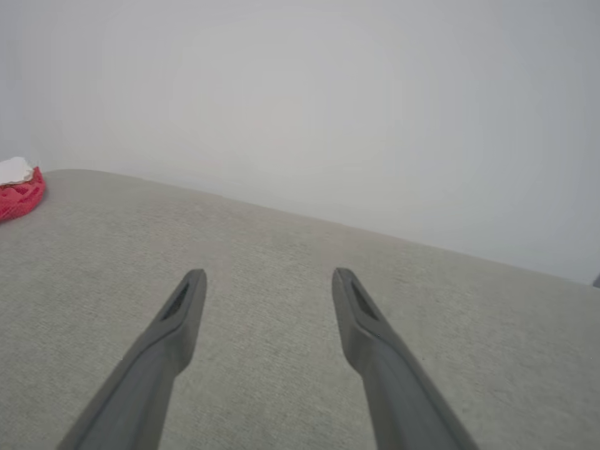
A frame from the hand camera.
how far apart the surface at (264, 173) and the surface at (464, 220)
Use centimeters. Digits only.
Answer:
36.6
distance from camera to the surface at (264, 173)? Use centimeters. Digits only.
Answer:
61.2
Is the surface at (577, 108) nearer to the camera than the surface at (342, 414), or the other way round?
Answer:
surface at (342, 414)
is the surface at (399, 139) more distant from the lens than the surface at (235, 377)
Return a boolean.
Answer:
true
Measure how far the surface at (232, 214) and the surface at (235, 377) are from each other. Use centimeters. Digits only.
Answer:
24.2
How far is the surface at (232, 214) from me, looking through this camera? Use centimeters. Digits only.
Answer:
41.8
Along the viewing direction, how far away is the surface at (464, 220)? Use centimeters. Digits only.
Answer:
56.2
